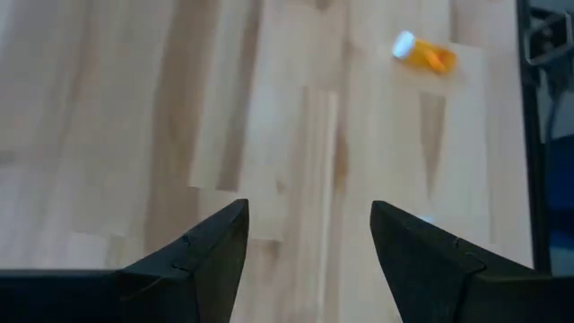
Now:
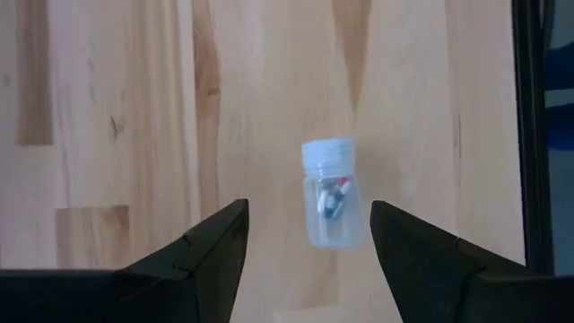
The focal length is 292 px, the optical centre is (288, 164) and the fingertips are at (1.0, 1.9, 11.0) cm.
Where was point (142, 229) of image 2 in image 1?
[287, 262]
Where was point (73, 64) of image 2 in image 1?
[259, 141]
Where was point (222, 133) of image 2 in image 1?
[347, 201]
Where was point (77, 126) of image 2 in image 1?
[255, 181]
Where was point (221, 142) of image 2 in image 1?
[346, 207]
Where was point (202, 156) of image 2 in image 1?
[332, 216]
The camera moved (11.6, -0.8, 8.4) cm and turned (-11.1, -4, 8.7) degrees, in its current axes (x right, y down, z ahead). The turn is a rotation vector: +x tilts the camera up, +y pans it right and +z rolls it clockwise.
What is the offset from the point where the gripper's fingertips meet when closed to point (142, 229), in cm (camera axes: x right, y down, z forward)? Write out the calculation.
Same point in image 1: (287, 262)
Lens distortion: small
Corrected for the turn = (287, 262) rotated by (11.1, 4, -8.7) degrees = (317, 200)
Parallax in x = 317 - 142 = 175 px
Pixels from centre = 317 - 288 = 29 px
Depth = (focal length × move right - pixels from centre × move ahead) / parallax = (292 × 11.6 - 29 × 8.4) / 175 = (3387.2 - 243.6) / 175 = 3143.6 / 175 = 18.0 cm
Right of the camera = (x - centre x) × depth / focal length = (142 - 288) × 18.0 / 292 = -9.0 cm
Down from the camera = (y - centre y) × depth / focal length = (229 - 164) × 18.0 / 292 = 4.0 cm
From the fingertips = (right, down, depth) - fingertips = (-9.0, 4.0, 18.0) - (1.0, 1.9, 11.0) = (-10.0, 2.1, 7.0) cm
Would closing now pinch that exact spot? no
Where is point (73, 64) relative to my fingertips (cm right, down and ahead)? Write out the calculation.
Same point in image 1: (259, 141)
Lens distortion: small
Corrected for the turn = (259, 141) rotated by (11.1, 4, -8.7) degrees = (271, 86)
Parallax in x = 271 - 73 = 198 px
Pixels from centre = 271 - 288 = -17 px
Depth = (focal length × move right - pixels from centre × move ahead) / parallax = (292 × 11.6 - (-17) × 8.4) / 198 = (3387.2 - (-142.8)) / 198 = 3530 / 198 = 17.8 cm
Right of the camera ≈ -13.3 cm
Down from the camera ≈ -6.2 cm
From the fingertips = (right, down, depth) - fingertips = (-13.3, -6.2, 17.8) - (1.0, 1.9, 11.0) = (-14.3, -8.1, 6.8) cm
Would closing now pinch that exact spot? no
